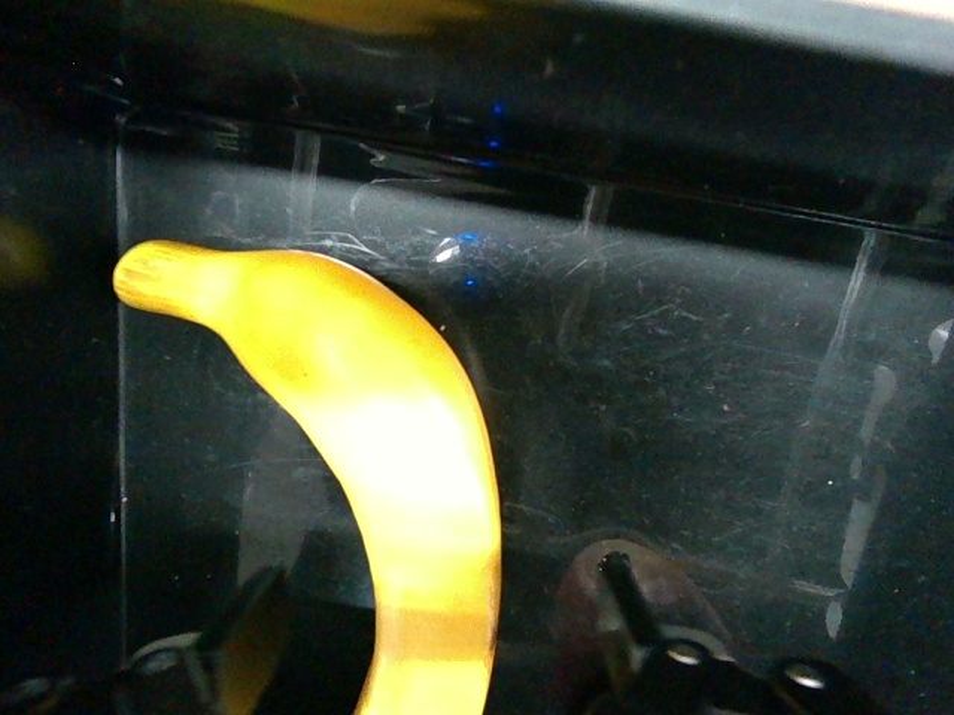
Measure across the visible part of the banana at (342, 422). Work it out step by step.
Physical size ≈ 12.3 cm
Edges: (244, 250), (490, 679)
Size in pixels = sqrt((490 - 244)^2 + (679 - 250)^2) = 495 px
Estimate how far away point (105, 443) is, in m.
0.161
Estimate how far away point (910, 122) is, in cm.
7.1
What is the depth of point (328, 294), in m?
0.127
